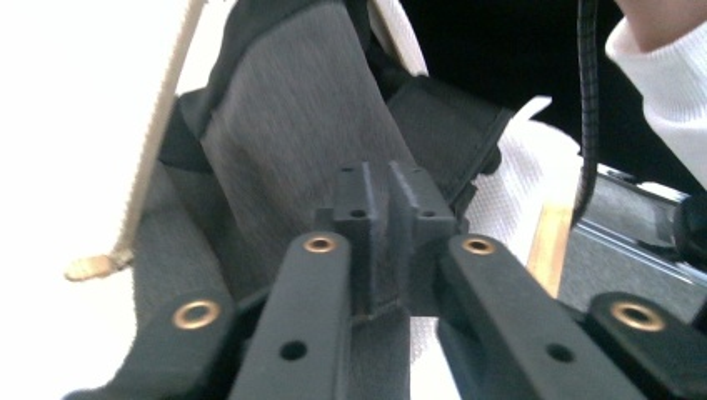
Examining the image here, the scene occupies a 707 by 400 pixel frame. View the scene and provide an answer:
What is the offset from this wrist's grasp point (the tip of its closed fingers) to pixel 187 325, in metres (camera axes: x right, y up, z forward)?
(-0.030, -0.024, -0.053)

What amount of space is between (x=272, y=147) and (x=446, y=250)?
11.2cm

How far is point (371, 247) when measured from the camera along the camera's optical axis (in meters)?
0.09

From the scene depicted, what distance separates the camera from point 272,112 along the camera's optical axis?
165mm

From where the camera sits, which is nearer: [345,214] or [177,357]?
[177,357]

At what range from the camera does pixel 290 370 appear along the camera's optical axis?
0.151ft

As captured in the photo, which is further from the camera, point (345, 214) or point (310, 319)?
point (345, 214)

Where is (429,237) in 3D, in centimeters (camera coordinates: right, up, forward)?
(1.8, -0.9, 8.5)

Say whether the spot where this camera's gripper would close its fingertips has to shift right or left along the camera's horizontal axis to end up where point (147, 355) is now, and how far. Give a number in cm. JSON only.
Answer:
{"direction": "left", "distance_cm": 3.3}

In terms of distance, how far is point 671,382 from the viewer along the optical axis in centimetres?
4.5

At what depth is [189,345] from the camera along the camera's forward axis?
0.05 meters

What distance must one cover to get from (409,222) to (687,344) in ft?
0.17

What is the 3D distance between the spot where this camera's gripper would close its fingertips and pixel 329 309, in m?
0.06

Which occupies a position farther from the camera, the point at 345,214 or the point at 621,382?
the point at 345,214

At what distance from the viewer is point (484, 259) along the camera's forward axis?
7.0cm

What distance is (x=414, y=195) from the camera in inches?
3.79

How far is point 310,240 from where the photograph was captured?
7.8 cm

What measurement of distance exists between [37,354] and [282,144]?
0.588ft

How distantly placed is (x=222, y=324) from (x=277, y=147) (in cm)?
12.0

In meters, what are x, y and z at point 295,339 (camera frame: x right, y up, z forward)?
(-0.008, -0.020, 0.051)

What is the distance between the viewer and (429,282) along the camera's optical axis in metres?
0.09

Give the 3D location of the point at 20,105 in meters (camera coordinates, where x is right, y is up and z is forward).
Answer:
(-0.262, 0.074, 0.283)
